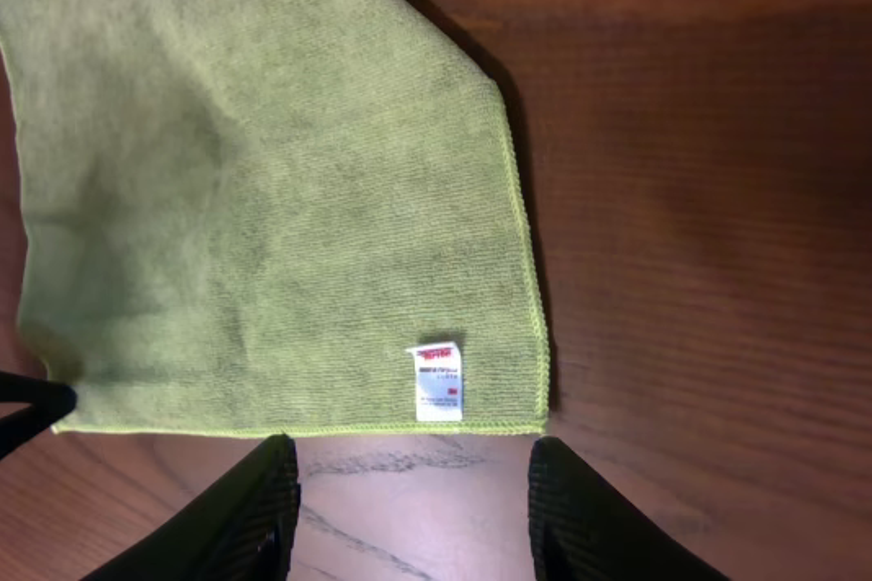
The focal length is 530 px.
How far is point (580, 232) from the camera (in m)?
0.209
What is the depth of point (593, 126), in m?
0.207
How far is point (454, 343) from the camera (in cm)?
22.8
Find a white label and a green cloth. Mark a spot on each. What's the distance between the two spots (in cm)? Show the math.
White label: pixel (438, 358), depth ≈ 23.1 cm
Green cloth: pixel (275, 219), depth ≈ 26.2 cm
Difference in the image plane ≈ 10.2 cm
Depth difference = 26.2 − 23.1 = 3.1 cm
Distance = √(difference in the image plane² + depth difference²) = √(10.2² + 3.1²) = 10.7 cm
